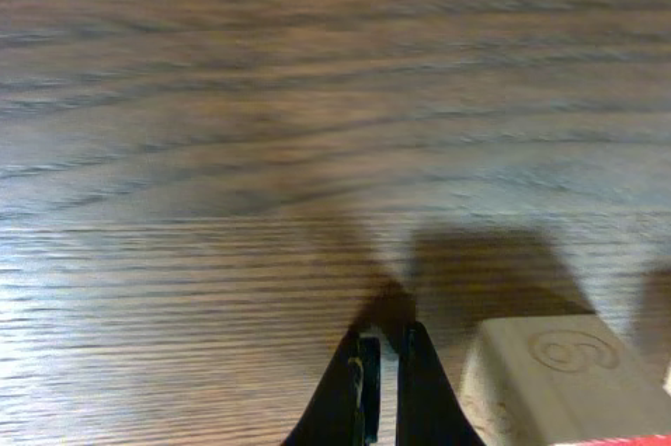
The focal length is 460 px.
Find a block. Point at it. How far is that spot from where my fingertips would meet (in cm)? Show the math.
Where the fingertips would meet: pixel (367, 355), depth ≈ 9.5 cm
Block: pixel (559, 389), depth ≈ 8.2 cm
Ahead = object depth - fingertip depth = 8.2 - 9.5 = -1.3 cm
Right of the fingertips ≈ 3.5 cm
Down from the fingertips ≈ 0.2 cm
Straight-line distance = sqrt(ahead^2 + right^2 + down^2) = sqrt((-1.3)^2 + 3.5^2 + 0.2^2) = 3.7 cm
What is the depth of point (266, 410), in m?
0.101
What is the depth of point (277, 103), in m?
0.072
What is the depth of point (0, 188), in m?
0.072
